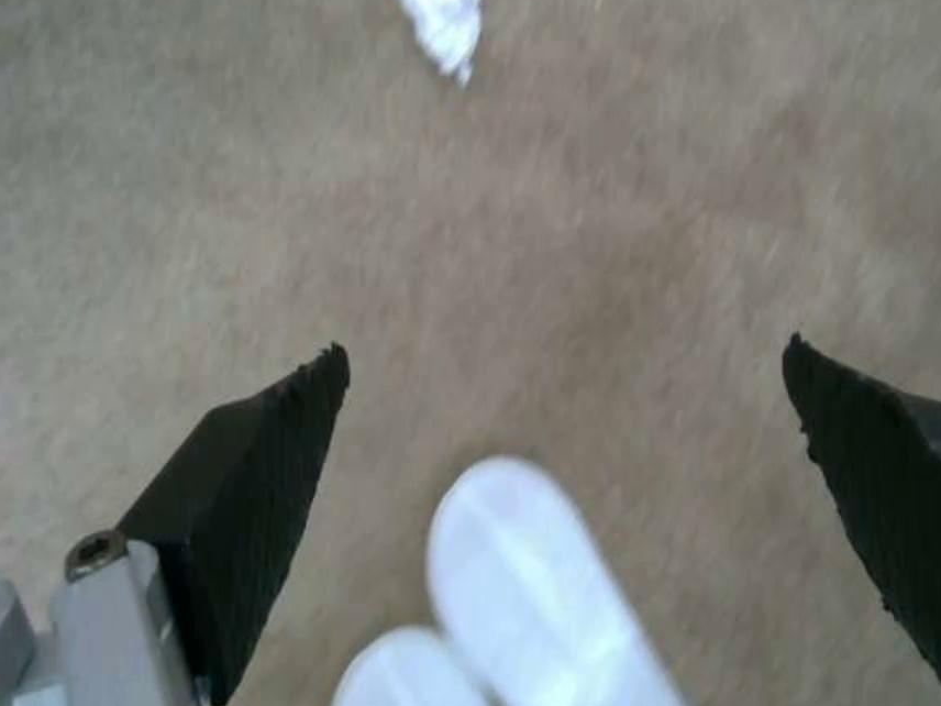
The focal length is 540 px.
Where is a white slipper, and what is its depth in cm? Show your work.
Pixel: (530, 604)
Endpoints: (460, 653), (608, 571)
Size in pixels = sqrt((608 - 460)^2 + (653 - 571)^2) = 169 px
True size: about 11.8 cm
Depth = focal length * true size / size in pixels = 540 * 11.8 / 169 = 37.7 cm
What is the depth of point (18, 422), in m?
0.35
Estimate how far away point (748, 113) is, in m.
0.47
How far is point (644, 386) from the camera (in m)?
0.43
